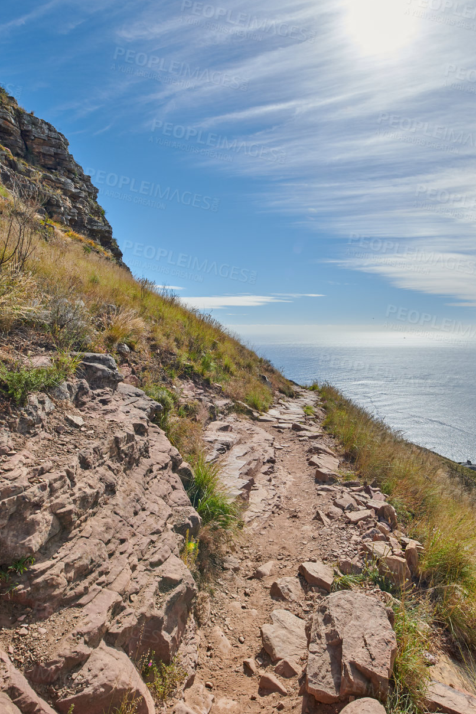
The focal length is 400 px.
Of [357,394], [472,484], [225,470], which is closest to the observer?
[225,470]

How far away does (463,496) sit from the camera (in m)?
10.1

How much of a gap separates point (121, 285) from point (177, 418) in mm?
5362

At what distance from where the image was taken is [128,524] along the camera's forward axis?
4.65 metres

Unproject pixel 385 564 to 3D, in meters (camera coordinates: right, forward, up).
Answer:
(1.91, 5.21, -2.60)

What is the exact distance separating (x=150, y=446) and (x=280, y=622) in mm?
2720

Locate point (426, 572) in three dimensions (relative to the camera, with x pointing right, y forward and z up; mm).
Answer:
(2512, 5338, -2802)

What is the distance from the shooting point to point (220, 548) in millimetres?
5947

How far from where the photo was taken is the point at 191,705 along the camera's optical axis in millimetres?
3937

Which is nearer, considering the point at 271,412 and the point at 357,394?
the point at 271,412

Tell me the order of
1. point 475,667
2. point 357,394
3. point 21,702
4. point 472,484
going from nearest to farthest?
1. point 21,702
2. point 475,667
3. point 472,484
4. point 357,394

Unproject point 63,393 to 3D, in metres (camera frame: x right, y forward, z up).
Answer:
(-2.05, 5.02, -0.39)

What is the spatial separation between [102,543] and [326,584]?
2.84 metres

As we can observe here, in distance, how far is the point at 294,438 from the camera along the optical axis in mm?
11120

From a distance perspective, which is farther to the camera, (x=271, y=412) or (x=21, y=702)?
(x=271, y=412)

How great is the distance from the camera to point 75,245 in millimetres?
15040

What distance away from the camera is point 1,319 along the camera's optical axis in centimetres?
521

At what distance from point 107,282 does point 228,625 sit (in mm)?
8173

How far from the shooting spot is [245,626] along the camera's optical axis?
4917 mm

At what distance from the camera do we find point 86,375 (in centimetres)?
599

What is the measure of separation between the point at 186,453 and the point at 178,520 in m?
1.74

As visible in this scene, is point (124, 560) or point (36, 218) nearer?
point (124, 560)

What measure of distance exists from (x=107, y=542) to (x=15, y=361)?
7.16 feet
